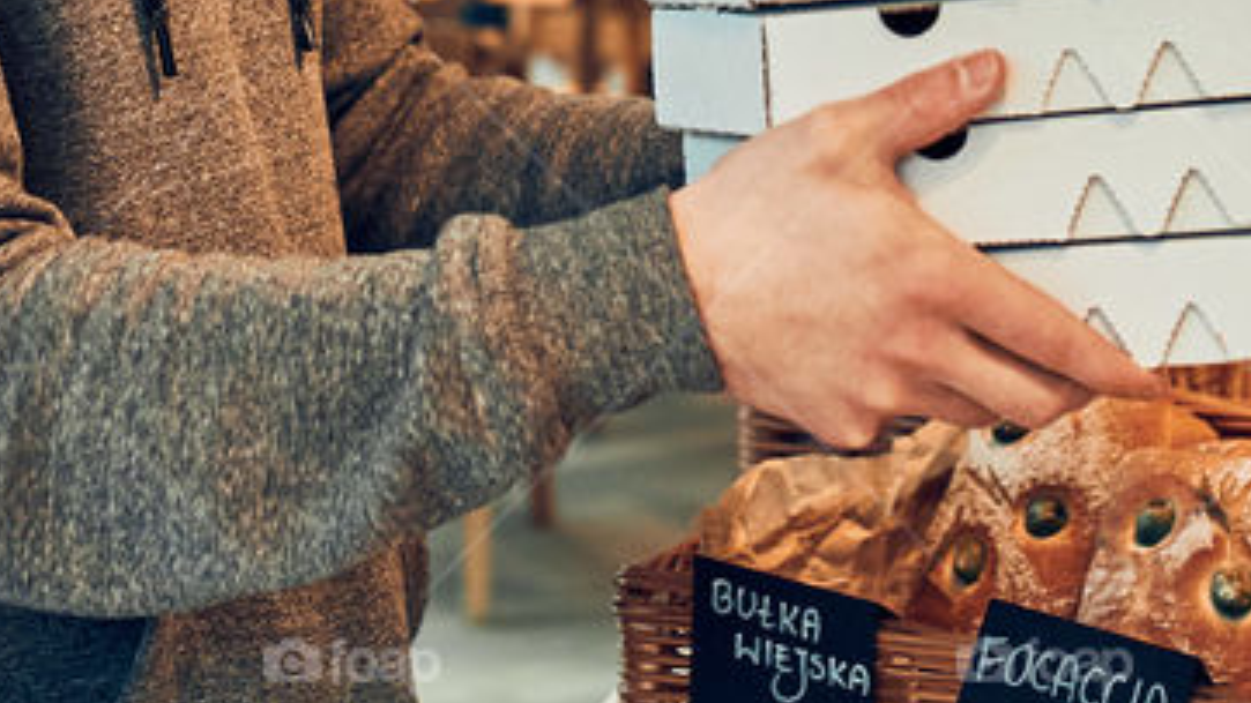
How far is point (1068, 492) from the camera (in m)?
1.569
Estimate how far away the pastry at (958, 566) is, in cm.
159.0
